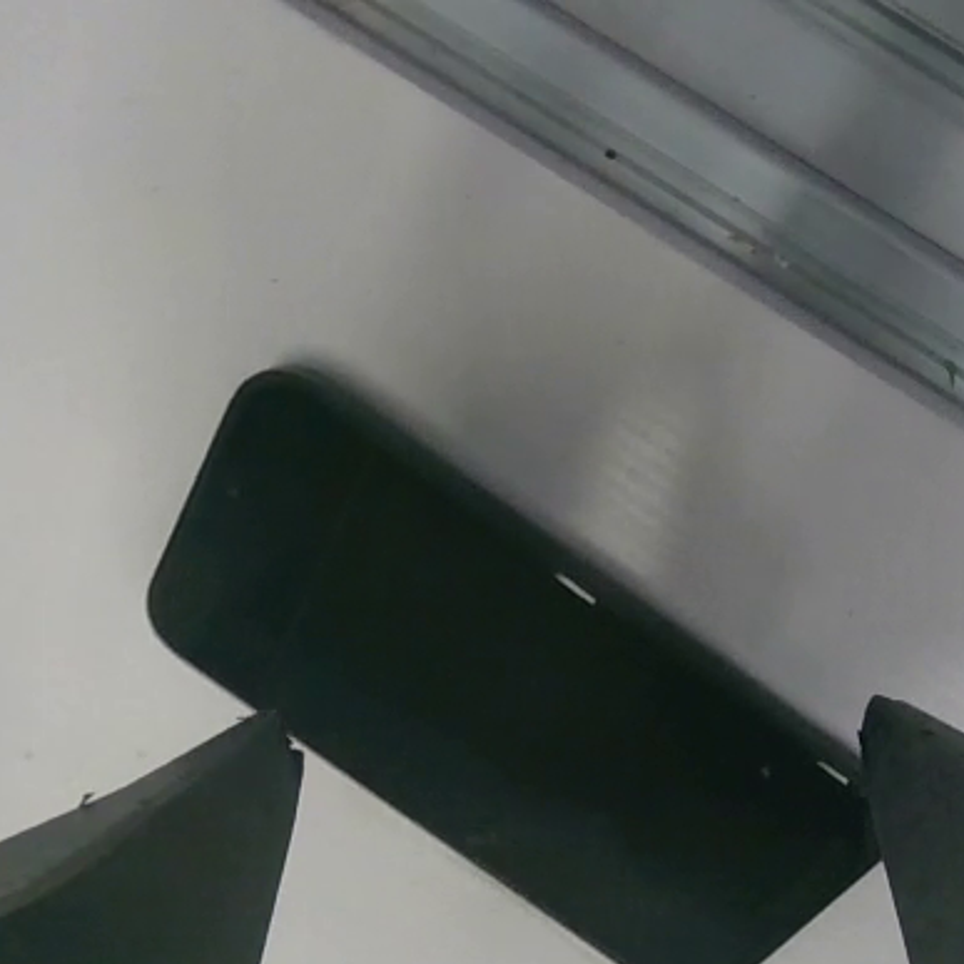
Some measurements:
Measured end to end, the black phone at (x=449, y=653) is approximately 15 centimetres.
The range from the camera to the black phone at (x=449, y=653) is 19 centimetres.
